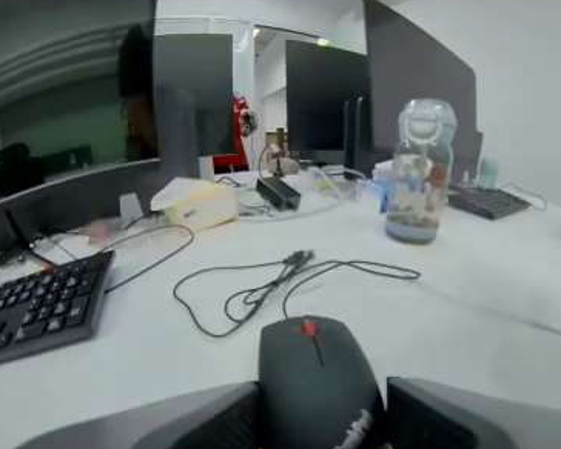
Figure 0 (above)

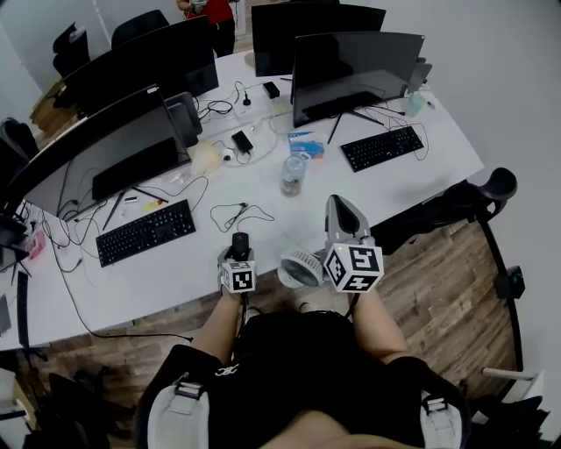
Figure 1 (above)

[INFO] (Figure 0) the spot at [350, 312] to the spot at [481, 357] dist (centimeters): 10.0
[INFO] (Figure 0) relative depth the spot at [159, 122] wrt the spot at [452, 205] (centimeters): -6.3
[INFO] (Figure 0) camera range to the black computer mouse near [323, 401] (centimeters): 7.6
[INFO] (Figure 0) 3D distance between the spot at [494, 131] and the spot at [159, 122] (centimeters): 204.1
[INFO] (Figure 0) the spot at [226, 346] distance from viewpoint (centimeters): 14.2
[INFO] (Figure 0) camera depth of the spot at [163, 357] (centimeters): 13.4
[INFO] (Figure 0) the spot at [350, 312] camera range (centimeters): 16.2
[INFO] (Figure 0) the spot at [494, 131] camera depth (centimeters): 129.1
